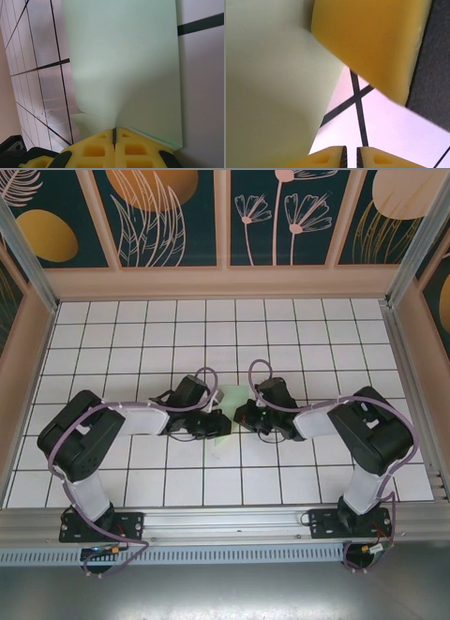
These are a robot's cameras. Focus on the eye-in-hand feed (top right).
teleop check: sideways distance from claw to the sheet at 236,87? Spell it out. Left three centimetres.
End effector frame, image vertical: up or down toward the sheet at 236,87? Up.
